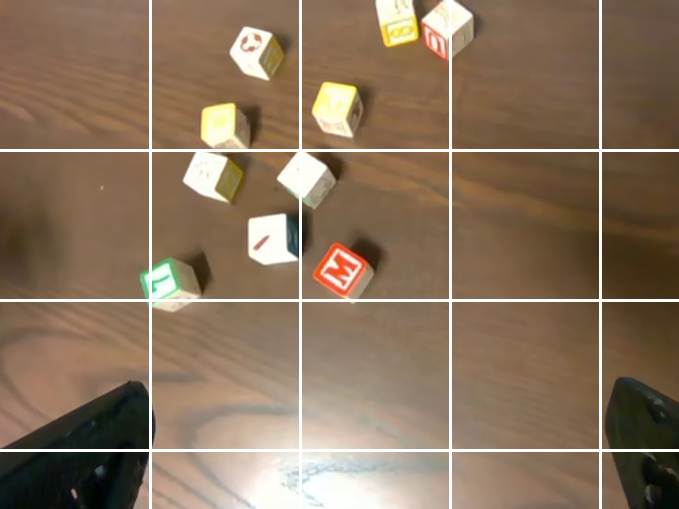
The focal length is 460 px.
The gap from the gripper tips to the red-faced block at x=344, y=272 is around 23 cm.
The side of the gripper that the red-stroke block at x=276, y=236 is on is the left.
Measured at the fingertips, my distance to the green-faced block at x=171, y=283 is 30 cm.
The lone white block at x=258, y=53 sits 37 cm from the gripper's fingertips.
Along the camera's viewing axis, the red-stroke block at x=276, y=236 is 35 cm out.
